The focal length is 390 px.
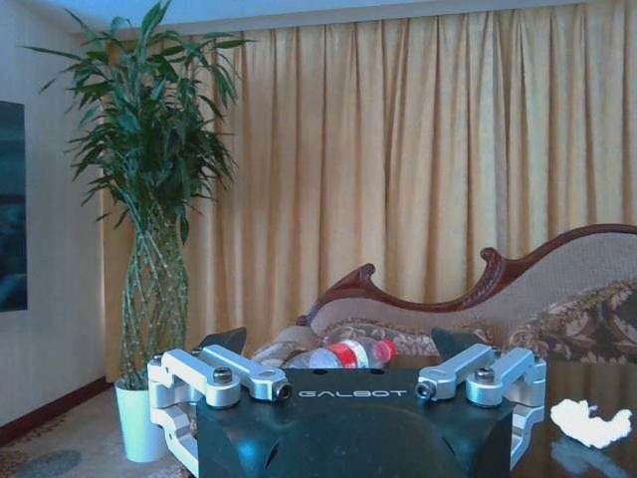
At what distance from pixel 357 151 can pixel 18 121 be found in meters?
1.723

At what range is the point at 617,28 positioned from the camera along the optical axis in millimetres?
2207

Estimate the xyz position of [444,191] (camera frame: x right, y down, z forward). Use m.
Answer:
(0.740, -0.310, 2.331)

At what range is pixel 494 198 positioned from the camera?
2242 mm

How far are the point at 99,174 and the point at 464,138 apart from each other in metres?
2.275

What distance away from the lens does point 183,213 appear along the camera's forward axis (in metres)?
1.900

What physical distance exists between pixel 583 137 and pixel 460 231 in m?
0.879

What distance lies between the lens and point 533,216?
2.269 m

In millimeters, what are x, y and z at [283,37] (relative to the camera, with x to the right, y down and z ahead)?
(-232, -1301, 2460)

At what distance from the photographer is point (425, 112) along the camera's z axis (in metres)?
2.342

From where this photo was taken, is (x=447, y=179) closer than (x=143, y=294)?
No

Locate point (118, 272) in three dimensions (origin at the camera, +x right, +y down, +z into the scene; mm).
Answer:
(-1333, 189, 2590)

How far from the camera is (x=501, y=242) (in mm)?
2242

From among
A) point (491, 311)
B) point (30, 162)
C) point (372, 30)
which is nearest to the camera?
point (491, 311)

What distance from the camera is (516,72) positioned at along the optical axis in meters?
2.280

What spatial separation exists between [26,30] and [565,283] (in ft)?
9.664

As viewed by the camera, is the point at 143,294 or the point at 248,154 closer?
the point at 143,294

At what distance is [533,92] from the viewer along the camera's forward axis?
225.8 cm

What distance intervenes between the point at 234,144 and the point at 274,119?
0.990ft

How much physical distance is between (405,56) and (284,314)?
5.755 ft

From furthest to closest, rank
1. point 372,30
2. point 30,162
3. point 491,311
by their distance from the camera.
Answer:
point 372,30
point 30,162
point 491,311

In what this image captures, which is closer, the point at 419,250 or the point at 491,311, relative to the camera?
the point at 491,311

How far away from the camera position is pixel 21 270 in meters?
1.762
